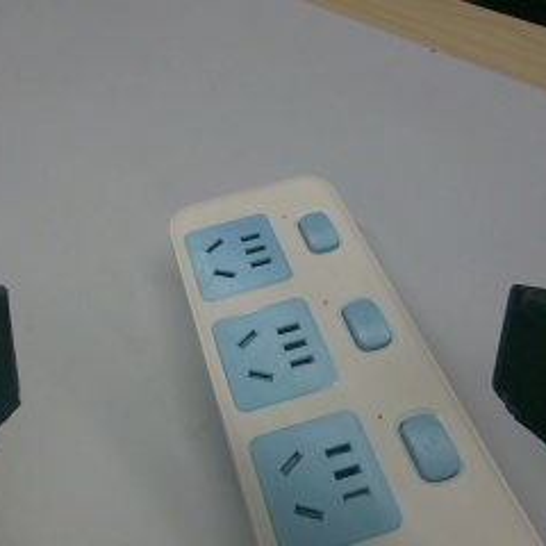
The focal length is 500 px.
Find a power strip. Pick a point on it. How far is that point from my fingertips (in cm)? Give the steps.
Where the fingertips would meet: at (249, 310), depth ~ 11.2 cm
Power strip: at (310, 376), depth ~ 15.6 cm
Forward = object depth - fingertip depth = 15.6 - 11.2 = 4.4 cm
Right of the fingertips ~ 2.3 cm
Down from the fingertips ~ 2.4 cm
Total distance = sqrt(forward**2 + right**2 + down**2) = sqrt(4.4**2 + 2.3**2 + 2.4**2) = 5.5 cm
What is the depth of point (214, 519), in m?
0.160
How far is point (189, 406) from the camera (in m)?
0.183
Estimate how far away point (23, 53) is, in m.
0.342
